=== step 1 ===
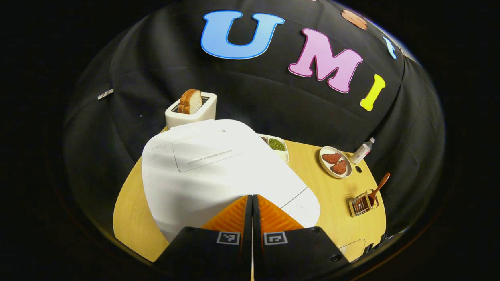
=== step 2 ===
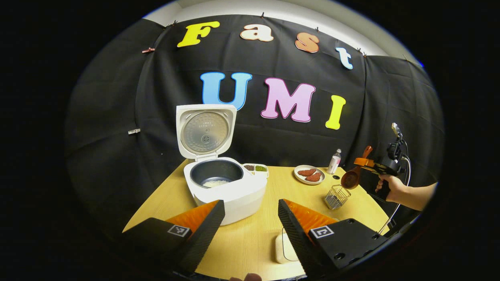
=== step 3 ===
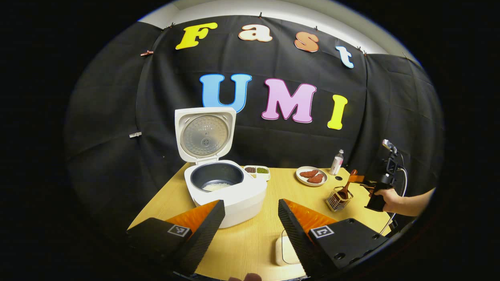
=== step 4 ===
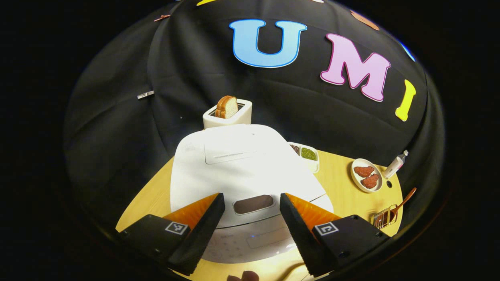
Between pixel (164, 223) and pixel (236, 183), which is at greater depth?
pixel (236, 183)

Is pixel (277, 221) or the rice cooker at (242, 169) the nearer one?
pixel (277, 221)

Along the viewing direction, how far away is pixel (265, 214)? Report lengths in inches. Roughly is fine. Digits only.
5

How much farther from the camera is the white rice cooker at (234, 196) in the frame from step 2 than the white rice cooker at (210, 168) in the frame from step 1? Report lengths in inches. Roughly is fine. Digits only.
6

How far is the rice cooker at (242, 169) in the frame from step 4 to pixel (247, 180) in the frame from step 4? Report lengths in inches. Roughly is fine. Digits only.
1

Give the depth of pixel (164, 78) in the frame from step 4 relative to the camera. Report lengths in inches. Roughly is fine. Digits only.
21

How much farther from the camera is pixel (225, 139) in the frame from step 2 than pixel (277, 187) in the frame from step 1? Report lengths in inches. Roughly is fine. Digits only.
16

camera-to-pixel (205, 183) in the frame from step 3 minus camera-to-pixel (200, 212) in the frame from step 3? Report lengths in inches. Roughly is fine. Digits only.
16

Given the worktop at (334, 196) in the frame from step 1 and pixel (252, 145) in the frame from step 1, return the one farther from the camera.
worktop at (334, 196) in the frame from step 1

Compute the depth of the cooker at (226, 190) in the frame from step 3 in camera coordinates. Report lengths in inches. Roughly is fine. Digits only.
14

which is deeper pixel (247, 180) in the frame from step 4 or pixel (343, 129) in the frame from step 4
pixel (343, 129) in the frame from step 4

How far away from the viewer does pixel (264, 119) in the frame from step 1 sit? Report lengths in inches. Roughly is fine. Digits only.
24

